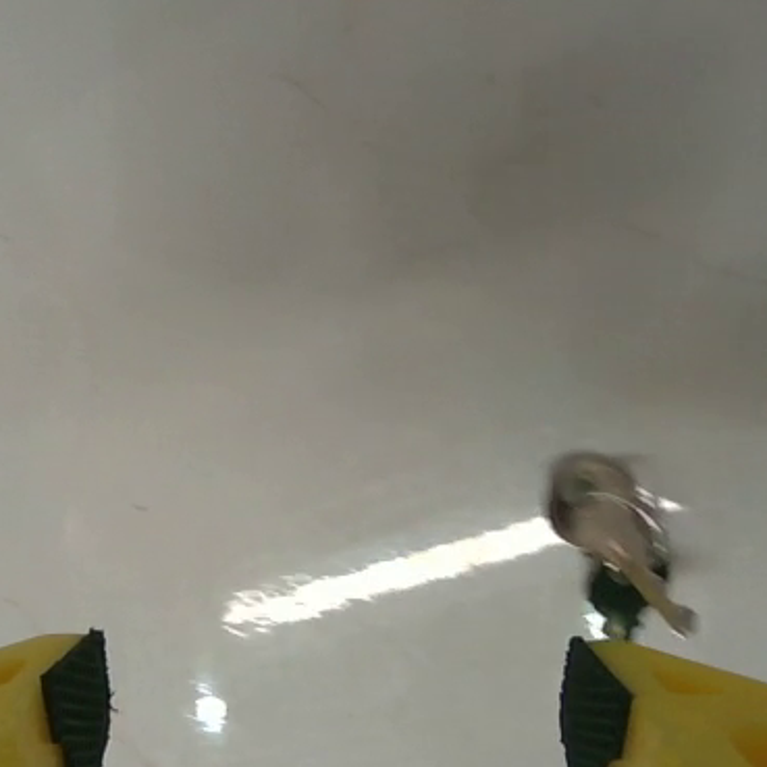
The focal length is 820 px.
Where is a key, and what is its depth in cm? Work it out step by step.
Location: (614, 526)
Edges: (573, 451), (653, 609)
Size in pixels = sqrt((653 - 573)^2 + (609 - 451)^2) = 177 px
Physical size: about 2.9 cm
Distance from the camera = focal length * physical size / size in pixels = 820 * 2.9 / 177 = 13.4 cm
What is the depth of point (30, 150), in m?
0.144
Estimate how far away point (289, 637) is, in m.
0.158
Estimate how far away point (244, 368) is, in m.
0.144
